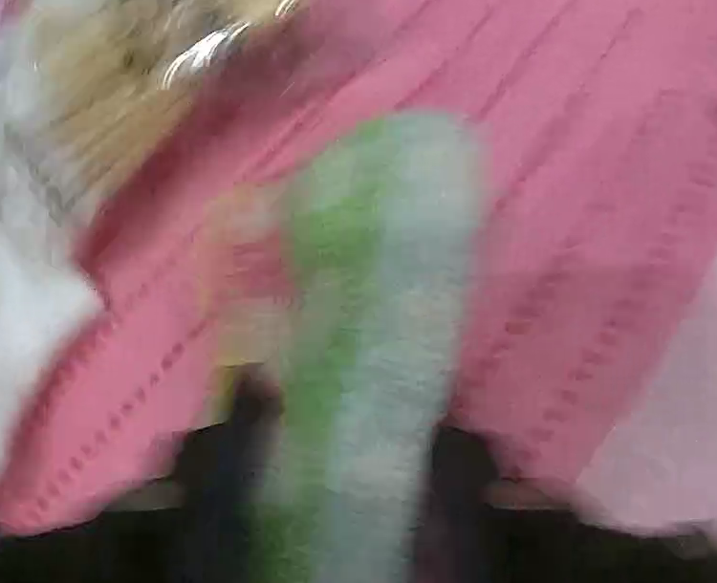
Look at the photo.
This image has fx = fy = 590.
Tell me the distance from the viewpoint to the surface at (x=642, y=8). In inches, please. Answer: 6.2 inches
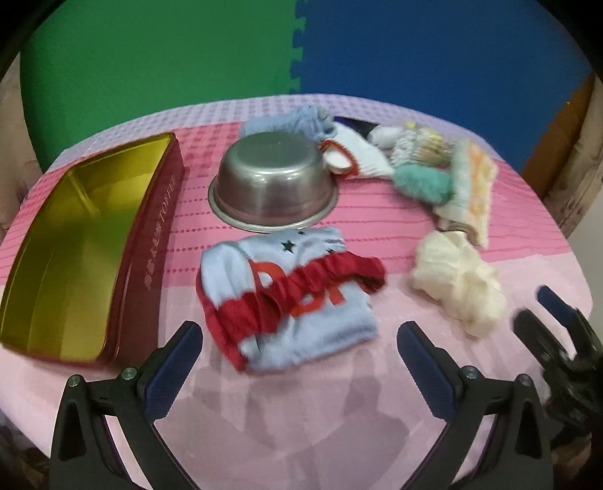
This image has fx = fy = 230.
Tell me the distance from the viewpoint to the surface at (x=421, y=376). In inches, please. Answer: 3.0 inches
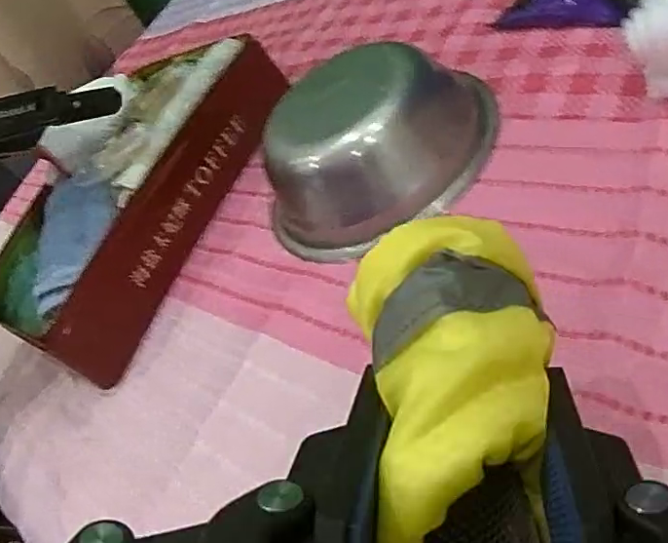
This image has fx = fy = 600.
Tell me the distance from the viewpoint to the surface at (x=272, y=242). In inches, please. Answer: 12.2 inches
